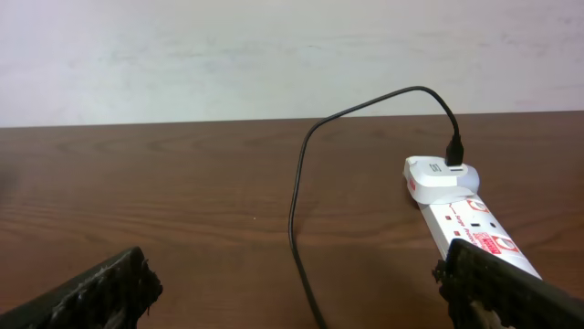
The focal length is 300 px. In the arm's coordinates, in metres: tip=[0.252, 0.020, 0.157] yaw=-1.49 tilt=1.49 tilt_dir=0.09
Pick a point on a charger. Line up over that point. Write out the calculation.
Charger: pixel (442, 180)
Spot straight below the gripper: below the picture
Error right in the picture: about 0.156 m
Error up in the picture: about 0.208 m
Picture right, in the arm's axes = (cos(yaw), sin(yaw)) = (cos(-1.49), sin(-1.49)) = (0.081, -0.997)
Picture up, in the arm's axes = (-sin(yaw), cos(yaw)) = (0.997, 0.081)
Move = error right * picture right + error up * picture up = 0.156 * (0.081, -0.997) + 0.208 * (0.997, 0.081) = (0.220, -0.139) m
New position = tip + move = (0.252, 0.020) + (0.220, -0.139) = (0.472, -0.119) m
Length of the move = sqrt(0.220^2 + (-0.139)^2) = 0.260 m
Lined up to begin with (within 0.02 m)? 0.260 >= 0.02, so no
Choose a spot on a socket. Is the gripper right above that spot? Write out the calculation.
Socket: pixel (470, 224)
Spot straight below the gripper: below the picture
Error right in the picture: about 0.164 m
Error up in the picture: about 0.156 m
Picture right, in the arm's axes = (cos(yaw), sin(yaw)) = (cos(-1.49), sin(-1.49)) = (0.081, -0.997)
Picture up, in the arm's axes = (-sin(yaw), cos(yaw)) = (0.997, 0.081)
Move = error right * picture right + error up * picture up = 0.164 * (0.081, -0.997) + 0.156 * (0.997, 0.081) = (0.169, -0.151) m
New position = tip + move = (0.252, 0.020) + (0.169, -0.151) = (0.421, -0.131) m
Length of the move = sqrt(0.169^2 + (-0.151)^2) = 0.227 m
Lined up (within 0.02 m)? 0.227 >= 0.02, so no
